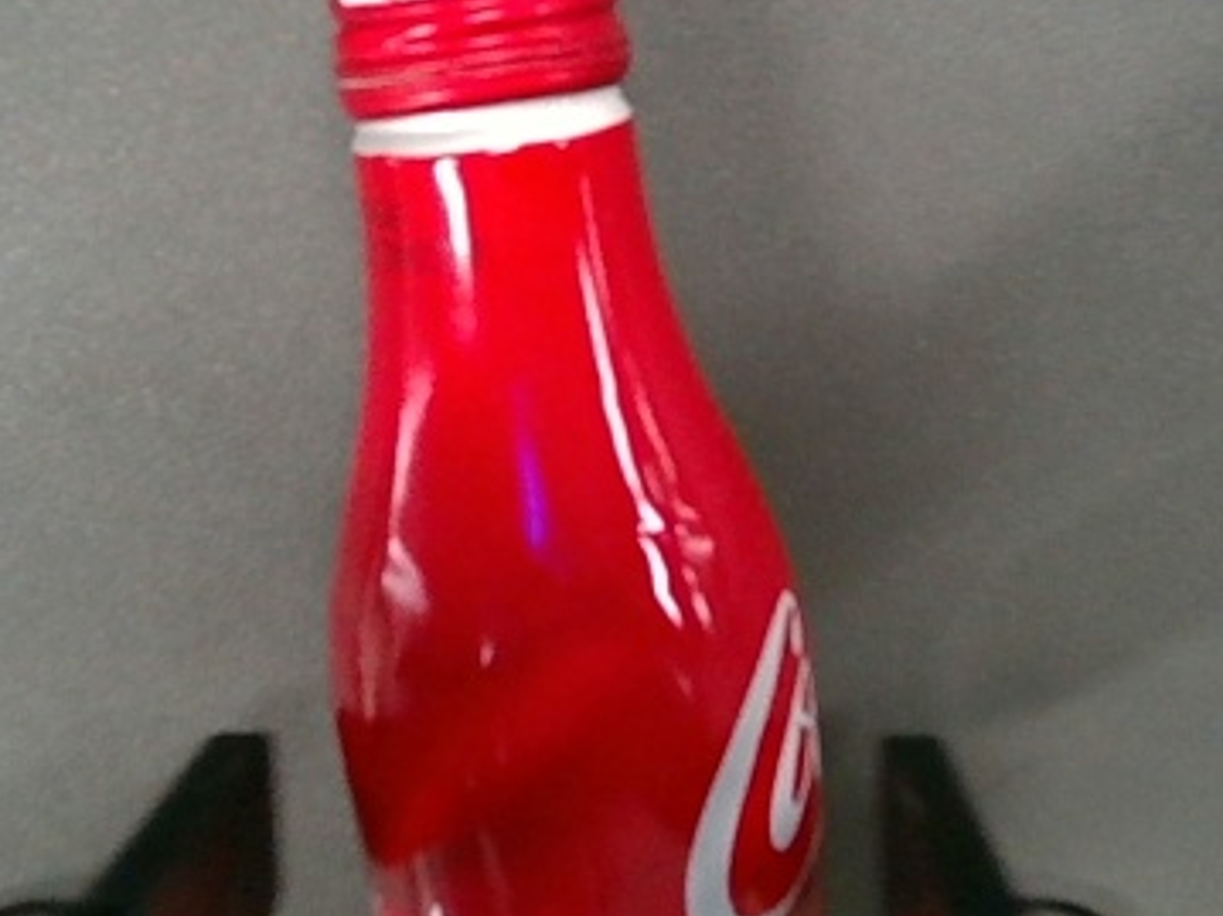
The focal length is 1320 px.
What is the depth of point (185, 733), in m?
0.165
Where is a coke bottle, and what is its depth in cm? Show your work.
Position in the image: (570, 652)
Opposite edges: (347, 534), (769, 512)
Apparent size = √((769 − 347)² + (534 − 512)²) = 423 px
True size ≈ 4.2 cm
Depth = focal length × true size ÷ apparent size = 1320 × 4.2 ÷ 423 = 13.1 cm
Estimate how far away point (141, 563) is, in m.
0.159
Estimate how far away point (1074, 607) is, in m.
0.162
